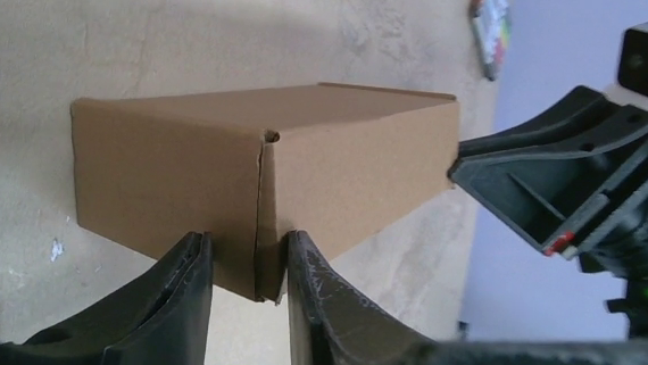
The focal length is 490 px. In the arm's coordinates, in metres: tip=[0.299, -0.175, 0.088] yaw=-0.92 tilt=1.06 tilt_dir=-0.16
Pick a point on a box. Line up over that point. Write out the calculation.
Box: pixel (247, 165)
Where the gripper would land: (247, 241)
Offset right in the picture ≈ -0.006 m
Offset up in the picture ≈ 0.026 m
Picture right, in the arm's axes = (cos(yaw), sin(yaw)) = (cos(-0.92), sin(-0.92)) = (0.606, -0.796)
Picture up, in the arm's axes = (-sin(yaw), cos(yaw)) = (0.796, 0.606)
Move = offset right * picture right + offset up * picture up = -0.006 * (0.606, -0.796) + 0.026 * (0.796, 0.606) = (0.017, 0.021) m
Target = tip + move = (0.299, -0.175) + (0.017, 0.021) = (0.316, -0.154) m
Length of the move = sqrt(0.017^2 + 0.021^2) = 0.027 m
Already lined up (within 0.02 m)? 0.027 >= 0.02, so no
